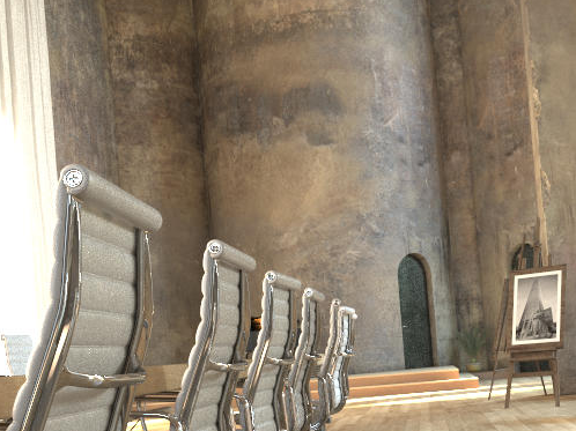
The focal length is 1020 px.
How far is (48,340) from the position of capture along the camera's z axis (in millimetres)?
1271

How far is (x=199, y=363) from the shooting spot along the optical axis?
85.2 inches

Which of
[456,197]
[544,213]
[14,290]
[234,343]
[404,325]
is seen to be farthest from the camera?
[456,197]

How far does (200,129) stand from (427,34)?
5154 millimetres

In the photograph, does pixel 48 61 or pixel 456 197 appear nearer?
pixel 48 61

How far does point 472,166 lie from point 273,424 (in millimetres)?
18395

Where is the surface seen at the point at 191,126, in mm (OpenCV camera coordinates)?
(-2011, -1834, 21815)

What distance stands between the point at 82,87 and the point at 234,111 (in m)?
3.19

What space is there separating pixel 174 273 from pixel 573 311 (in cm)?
1011

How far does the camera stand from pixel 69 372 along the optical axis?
1.31 m

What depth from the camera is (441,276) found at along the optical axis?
20.5m

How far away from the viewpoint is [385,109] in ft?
66.4

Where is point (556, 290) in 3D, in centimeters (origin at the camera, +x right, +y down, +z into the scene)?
(295, 82, 1100)

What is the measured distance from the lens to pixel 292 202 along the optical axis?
65.2 ft

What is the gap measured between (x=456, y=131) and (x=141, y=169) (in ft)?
21.5

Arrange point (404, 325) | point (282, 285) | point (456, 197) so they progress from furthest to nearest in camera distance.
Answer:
1. point (456, 197)
2. point (404, 325)
3. point (282, 285)

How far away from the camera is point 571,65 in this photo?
13.0 meters

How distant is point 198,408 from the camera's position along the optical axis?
235 cm

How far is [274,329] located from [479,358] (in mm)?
18289

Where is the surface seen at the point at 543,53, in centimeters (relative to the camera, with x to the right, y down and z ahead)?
(323, -203, 1305)

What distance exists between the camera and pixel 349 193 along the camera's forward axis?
19771 millimetres

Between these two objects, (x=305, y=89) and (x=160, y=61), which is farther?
(x=160, y=61)

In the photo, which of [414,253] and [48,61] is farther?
[414,253]
